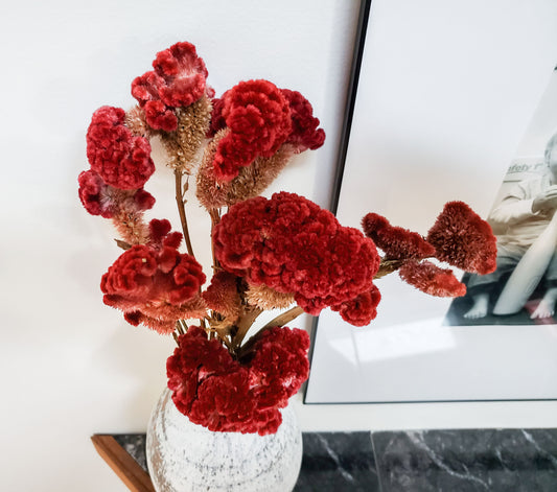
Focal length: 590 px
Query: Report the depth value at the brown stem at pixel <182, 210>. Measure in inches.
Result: About 21.3 inches.
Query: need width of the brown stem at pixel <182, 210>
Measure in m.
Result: Best guess: 0.007 metres.
